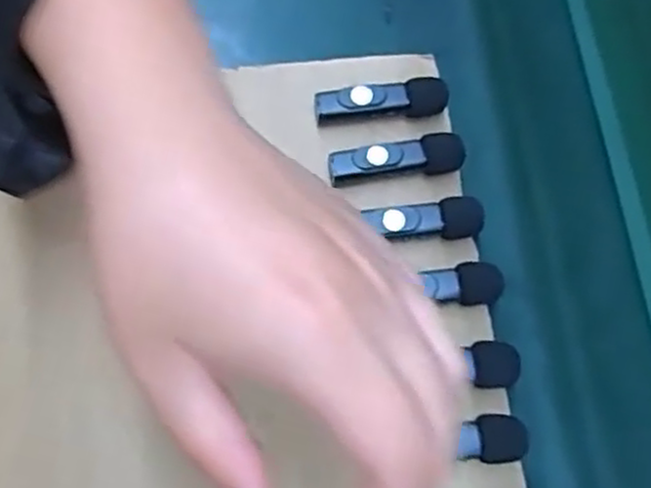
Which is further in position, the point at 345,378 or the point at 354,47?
the point at 354,47

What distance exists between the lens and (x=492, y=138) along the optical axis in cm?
37.6

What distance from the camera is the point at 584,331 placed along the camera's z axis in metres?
0.355

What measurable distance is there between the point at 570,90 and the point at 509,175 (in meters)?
0.067

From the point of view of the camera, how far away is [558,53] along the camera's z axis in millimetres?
406

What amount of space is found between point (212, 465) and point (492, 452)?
160 mm

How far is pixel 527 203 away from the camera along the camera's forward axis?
0.373 meters

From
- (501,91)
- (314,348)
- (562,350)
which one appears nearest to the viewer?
(314,348)

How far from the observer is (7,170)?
0.245 m

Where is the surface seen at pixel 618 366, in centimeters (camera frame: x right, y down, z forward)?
(13.1, 5.5, 35.1)

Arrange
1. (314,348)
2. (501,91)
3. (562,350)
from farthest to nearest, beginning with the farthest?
1. (501,91)
2. (562,350)
3. (314,348)

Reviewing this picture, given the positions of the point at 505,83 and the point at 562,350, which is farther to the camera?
the point at 505,83

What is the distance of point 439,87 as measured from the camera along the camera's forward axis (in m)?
0.367

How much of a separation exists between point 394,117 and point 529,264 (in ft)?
0.315

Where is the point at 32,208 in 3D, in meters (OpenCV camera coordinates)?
(-0.145, -0.017, 0.344)

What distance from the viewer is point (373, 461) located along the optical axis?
0.595ft

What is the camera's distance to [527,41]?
0.400 meters

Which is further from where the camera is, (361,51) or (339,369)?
(361,51)

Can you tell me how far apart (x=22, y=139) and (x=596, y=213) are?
27.8cm

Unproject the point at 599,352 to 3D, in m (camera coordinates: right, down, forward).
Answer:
(0.123, 0.049, 0.352)

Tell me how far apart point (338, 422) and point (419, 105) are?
222 millimetres

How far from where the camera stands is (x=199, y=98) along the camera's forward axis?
21.0 cm

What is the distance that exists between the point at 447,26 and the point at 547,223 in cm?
11.4
